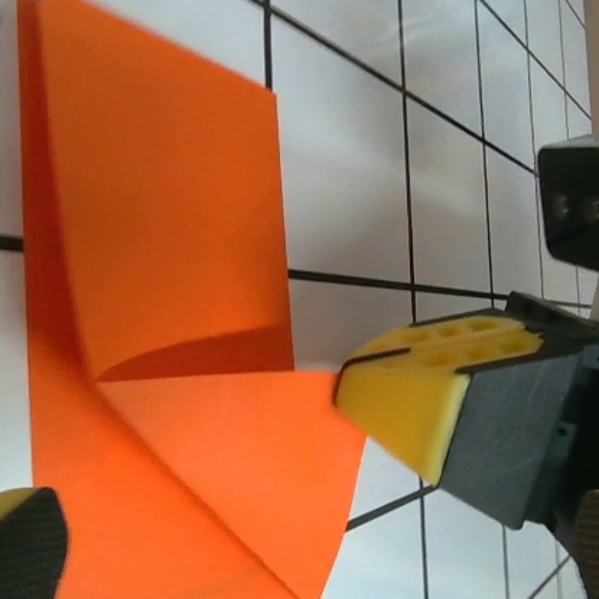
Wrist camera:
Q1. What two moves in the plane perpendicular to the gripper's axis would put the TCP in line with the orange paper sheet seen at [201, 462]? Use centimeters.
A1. 3.4 left; 4.3 down

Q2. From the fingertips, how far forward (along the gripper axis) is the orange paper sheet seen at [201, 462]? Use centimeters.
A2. 6.1

